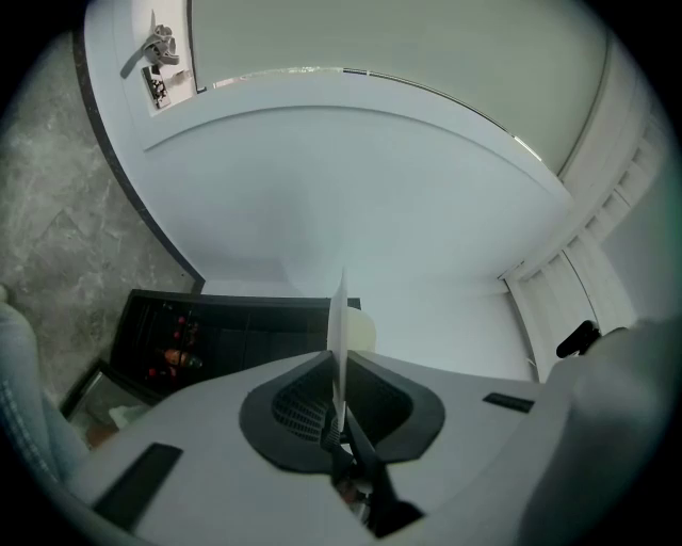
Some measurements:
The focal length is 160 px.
Could you estimate how far the spot at (470, 266) is from the camera in meters?
0.920

In terms of depth, which comes first from the camera: the spot at (484, 255) or the spot at (440, 153)?
spot at (440, 153)

The spot at (310, 217) further away than the spot at (487, 256)?
no

Camera-wise, the spot at (245, 305) or the spot at (246, 239), which is closer?
spot at (245, 305)

Give me the direct distance from the spot at (246, 239) to the spot at (245, 305). Give it in meters.
0.333

